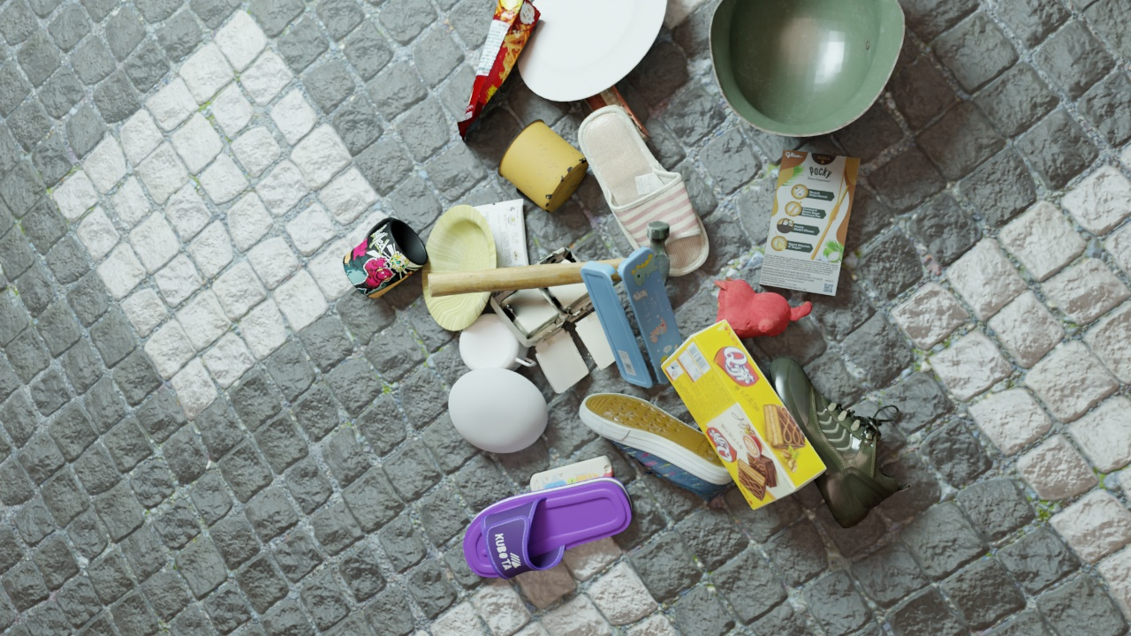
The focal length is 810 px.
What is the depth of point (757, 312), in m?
1.056
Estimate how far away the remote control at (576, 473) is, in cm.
119.9
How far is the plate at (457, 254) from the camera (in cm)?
120.4
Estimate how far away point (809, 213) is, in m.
1.093
